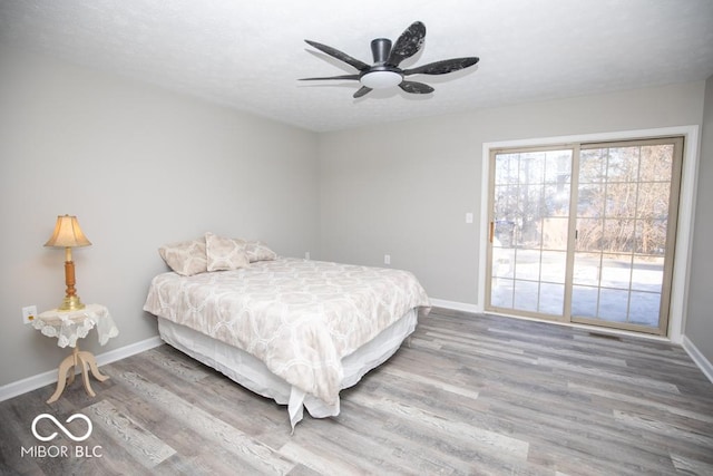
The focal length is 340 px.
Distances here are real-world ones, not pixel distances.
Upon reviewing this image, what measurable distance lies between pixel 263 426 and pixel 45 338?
186 centimetres

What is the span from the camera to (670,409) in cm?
219

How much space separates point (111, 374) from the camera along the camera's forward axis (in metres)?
2.65

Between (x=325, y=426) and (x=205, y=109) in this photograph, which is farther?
(x=205, y=109)

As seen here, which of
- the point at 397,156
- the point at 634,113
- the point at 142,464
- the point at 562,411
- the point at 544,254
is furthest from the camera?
the point at 397,156

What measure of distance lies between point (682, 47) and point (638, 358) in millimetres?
2448

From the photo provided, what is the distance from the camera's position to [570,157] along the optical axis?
12.0 feet

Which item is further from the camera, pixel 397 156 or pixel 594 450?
pixel 397 156

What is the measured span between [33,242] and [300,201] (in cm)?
296

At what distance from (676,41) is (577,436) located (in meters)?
2.66

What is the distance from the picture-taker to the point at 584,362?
9.29 ft

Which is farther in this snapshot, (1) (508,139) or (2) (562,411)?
(1) (508,139)

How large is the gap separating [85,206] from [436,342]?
3.25m

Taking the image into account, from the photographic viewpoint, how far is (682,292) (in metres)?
3.22

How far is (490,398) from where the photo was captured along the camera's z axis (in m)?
2.32

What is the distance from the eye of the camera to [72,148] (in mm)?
2615

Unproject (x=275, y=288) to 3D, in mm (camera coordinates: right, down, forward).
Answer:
(-628, 390, 2627)

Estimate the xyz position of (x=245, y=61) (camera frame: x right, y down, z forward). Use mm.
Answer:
(-860, -1366, 2621)

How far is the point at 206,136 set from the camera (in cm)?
357

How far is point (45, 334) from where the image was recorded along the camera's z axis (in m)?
2.35

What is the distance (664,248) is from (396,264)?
285 centimetres

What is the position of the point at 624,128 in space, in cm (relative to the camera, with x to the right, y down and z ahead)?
(264, -107, 332)

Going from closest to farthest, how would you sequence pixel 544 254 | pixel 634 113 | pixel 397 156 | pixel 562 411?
pixel 562 411 < pixel 634 113 < pixel 544 254 < pixel 397 156
